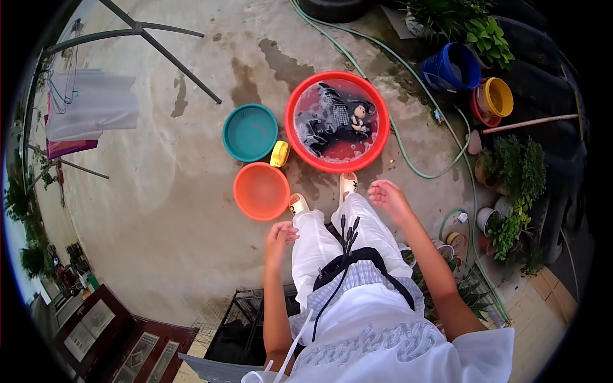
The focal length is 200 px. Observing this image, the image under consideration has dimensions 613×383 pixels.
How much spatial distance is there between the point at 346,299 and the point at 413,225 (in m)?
0.216

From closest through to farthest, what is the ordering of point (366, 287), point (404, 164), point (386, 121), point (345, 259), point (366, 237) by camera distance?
point (366, 287) → point (345, 259) → point (366, 237) → point (386, 121) → point (404, 164)

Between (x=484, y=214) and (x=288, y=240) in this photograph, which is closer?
(x=288, y=240)

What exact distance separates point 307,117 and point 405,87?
0.744 m

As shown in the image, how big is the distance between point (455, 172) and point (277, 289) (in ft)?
4.717

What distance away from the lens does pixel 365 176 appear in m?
1.192

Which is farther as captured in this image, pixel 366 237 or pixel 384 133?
pixel 384 133

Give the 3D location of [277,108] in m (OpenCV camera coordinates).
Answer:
(-0.171, -0.549, 1.248)

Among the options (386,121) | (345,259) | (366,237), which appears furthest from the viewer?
(386,121)

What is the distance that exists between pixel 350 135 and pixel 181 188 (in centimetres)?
129.4

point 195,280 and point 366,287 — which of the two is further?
point 195,280

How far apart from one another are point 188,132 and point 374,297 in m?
1.521

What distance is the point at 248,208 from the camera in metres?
1.239

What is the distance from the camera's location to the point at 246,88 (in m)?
1.183

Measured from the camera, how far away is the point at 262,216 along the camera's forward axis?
1261 millimetres

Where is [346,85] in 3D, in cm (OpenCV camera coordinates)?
(25.0, -59.7, 99.2)

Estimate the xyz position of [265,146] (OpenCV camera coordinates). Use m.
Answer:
(-0.217, -0.255, 1.132)

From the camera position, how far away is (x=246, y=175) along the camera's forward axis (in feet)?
3.794

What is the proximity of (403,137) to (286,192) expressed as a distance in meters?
0.851

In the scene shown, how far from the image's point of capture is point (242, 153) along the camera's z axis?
1.132 m

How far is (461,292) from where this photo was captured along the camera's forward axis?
0.778 meters

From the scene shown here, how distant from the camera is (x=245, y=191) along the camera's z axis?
1193mm

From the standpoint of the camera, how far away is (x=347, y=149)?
110.0 centimetres
